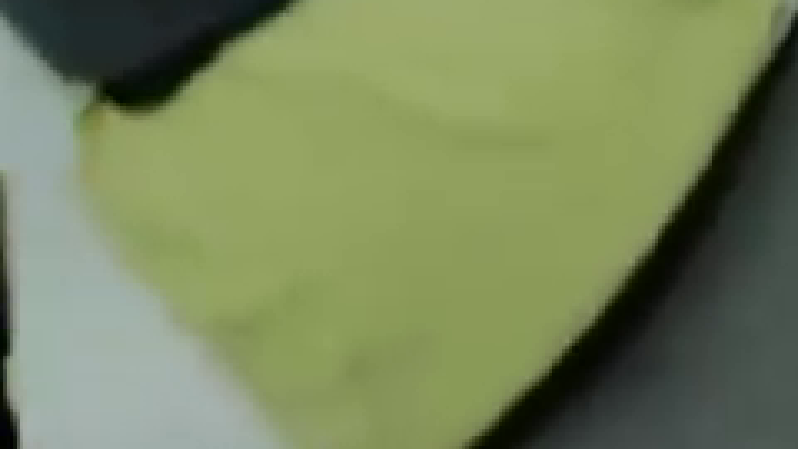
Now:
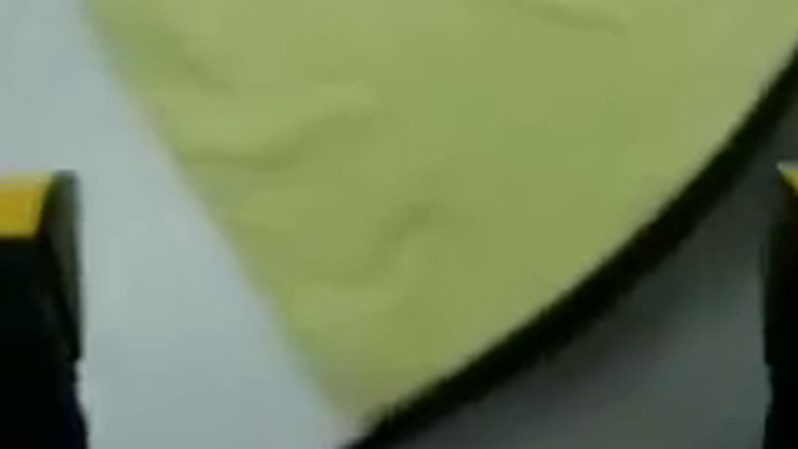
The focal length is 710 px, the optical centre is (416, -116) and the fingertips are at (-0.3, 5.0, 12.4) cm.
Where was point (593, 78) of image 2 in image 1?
[530, 193]
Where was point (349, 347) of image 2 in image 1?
out of view
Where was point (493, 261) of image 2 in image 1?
[460, 373]
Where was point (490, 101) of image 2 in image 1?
[439, 234]
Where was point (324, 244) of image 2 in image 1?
[316, 379]
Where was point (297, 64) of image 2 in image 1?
[268, 230]
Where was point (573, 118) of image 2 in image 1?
[516, 235]
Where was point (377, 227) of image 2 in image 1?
[356, 362]
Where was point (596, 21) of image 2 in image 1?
[529, 137]
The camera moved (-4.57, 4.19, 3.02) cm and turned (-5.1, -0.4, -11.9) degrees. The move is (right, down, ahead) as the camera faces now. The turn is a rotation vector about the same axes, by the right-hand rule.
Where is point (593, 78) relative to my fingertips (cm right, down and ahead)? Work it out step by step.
Same point in image 1: (530, 193)
Lens distortion: noticeable, but triangulation still works here
Without the rotation = (530, 193) rotated by (5.1, 0.4, 11.9) degrees = (473, 138)
Disparity in x = 473 - 593 = -120 px
Pixels from centre = 473 - 416 = 57 px
Depth = (focal length × move right - pixels from centre × move ahead) / disparity = (710 × (-4.57) - 57 × 3.02) / (-120) = (-3244.7 - 172.14) / (-120) = -3416.84 / (-120) = 28.5 cm
Right of the camera ≈ 7.4 cm
Down from the camera ≈ 8.1 cm
Offset = (right, down, depth) - fingertips = (7.4, 8.1, 28.5) - (-0.3, 5.0, 12.4) = (7.7, 3.1, 16.1) cm
Between the fingers? no
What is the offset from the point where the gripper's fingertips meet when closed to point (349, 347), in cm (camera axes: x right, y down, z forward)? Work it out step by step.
Same point in image 1: out of view, so can't triangulate
Depth by eye ≈ 18.8 cm
Right of the camera ≈ -2.1 cm
Down from the camera ≈ 14.5 cm
Offset = (right, down, depth) - fingertips = (-2.1, 14.5, 18.8) - (-0.3, 5.0, 12.4) = (-1.8, 9.5, 6.4) cm
Between the fingers? no
